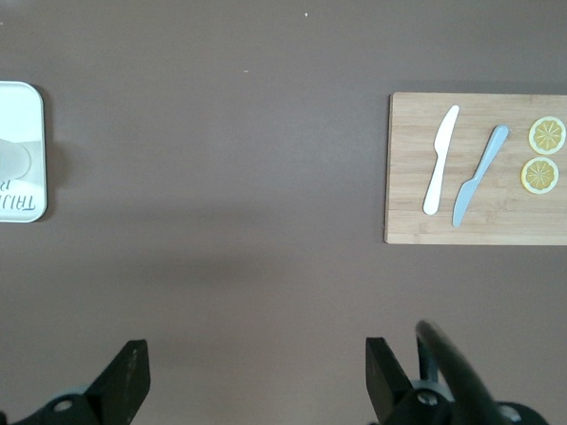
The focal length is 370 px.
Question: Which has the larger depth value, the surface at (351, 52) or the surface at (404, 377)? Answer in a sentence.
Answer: That's the surface at (351, 52).

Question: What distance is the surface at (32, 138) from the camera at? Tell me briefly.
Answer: Around 57.7 cm.

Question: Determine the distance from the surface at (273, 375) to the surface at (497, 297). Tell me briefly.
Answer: About 40.0 cm.

